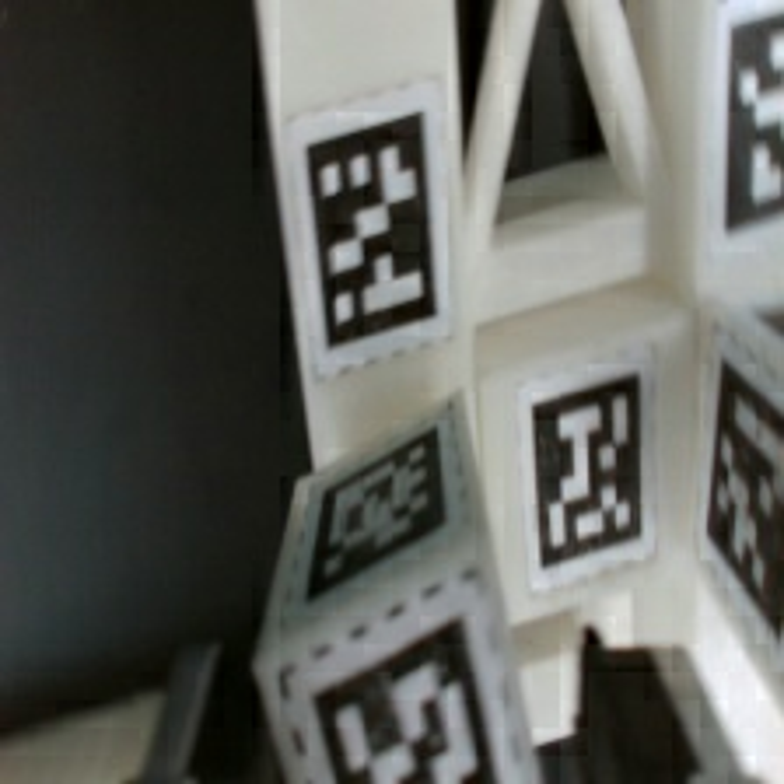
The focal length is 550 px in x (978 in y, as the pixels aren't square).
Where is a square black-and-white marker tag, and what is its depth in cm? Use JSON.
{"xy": [369, 229], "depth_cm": 9.3}
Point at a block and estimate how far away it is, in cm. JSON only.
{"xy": [386, 656], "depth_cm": 7.0}
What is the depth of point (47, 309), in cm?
19.3
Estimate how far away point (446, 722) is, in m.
0.074
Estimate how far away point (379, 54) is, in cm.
8.8
